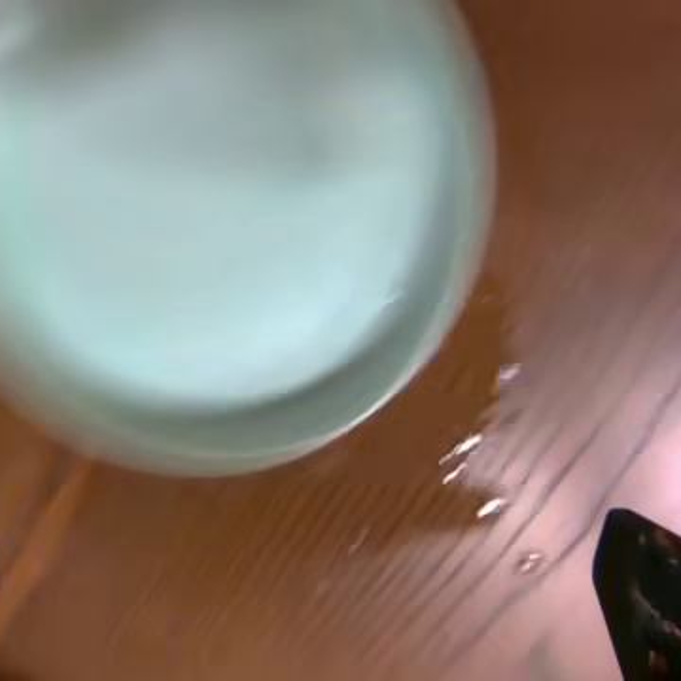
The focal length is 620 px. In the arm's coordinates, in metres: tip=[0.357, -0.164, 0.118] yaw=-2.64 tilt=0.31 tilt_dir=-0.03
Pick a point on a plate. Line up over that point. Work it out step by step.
Plate: pixel (193, 209)
Going straight down, the gripper lands at: (383, 338)
Offset right in the image ≈ -0.072 m
Offset up in the image ≈ 0.044 m
Image right, in the arm's axes = (cos(yaw), sin(yaw)) = (cos(-2.64), sin(-2.64)) = (-0.877, -0.481)
Image up, in the arm's axes = (-sin(yaw), cos(yaw)) = (0.481, -0.877)
Move = offset right · image right + offset up · image up = -0.072 · (-0.877, -0.481) + 0.044 · (0.481, -0.877) = (0.084, -0.004) m
New position = tip + move = (0.357, -0.164) + (0.084, -0.004) = (0.441, -0.168) m
Distance to move = √(0.084² + (-0.004)²) = 0.084 m
Lined up before moving (within 0.02 m)? 0.084 ≥ 0.02, so no
